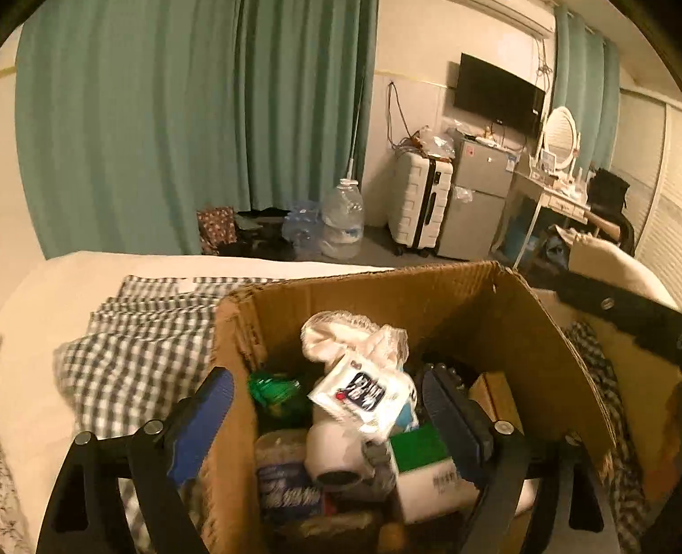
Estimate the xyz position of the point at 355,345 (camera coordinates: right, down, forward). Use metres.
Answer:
(0.012, 0.057, 0.226)

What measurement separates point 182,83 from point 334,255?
48.91 inches

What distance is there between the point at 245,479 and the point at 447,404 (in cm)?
14.5

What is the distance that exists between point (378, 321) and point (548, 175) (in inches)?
79.06

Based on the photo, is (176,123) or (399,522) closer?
(399,522)

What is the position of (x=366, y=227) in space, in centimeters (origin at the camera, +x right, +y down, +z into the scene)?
(18.3, -35.1, 193.3)

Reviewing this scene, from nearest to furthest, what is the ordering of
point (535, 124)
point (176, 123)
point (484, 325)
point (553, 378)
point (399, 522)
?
1. point (399, 522)
2. point (553, 378)
3. point (484, 325)
4. point (176, 123)
5. point (535, 124)

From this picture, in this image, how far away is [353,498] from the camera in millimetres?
149

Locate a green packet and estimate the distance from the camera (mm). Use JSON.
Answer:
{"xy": [274, 389], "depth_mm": 225}

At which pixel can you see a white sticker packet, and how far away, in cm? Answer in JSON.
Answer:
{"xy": [361, 394], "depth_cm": 19.2}

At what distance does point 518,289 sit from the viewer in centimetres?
22.8

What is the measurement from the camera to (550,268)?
4.531ft

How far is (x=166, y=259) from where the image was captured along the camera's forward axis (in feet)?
1.413

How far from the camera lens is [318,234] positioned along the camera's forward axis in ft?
5.257

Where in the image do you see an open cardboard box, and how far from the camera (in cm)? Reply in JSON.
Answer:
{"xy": [383, 299], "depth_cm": 23.8}

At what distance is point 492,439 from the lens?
0.197 feet

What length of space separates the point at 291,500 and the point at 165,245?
47.36 inches

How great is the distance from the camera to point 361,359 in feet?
0.712

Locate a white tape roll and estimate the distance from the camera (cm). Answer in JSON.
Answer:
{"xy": [338, 461], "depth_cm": 14.5}

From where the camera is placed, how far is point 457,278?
24.5 centimetres

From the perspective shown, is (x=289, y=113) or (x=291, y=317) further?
(x=289, y=113)
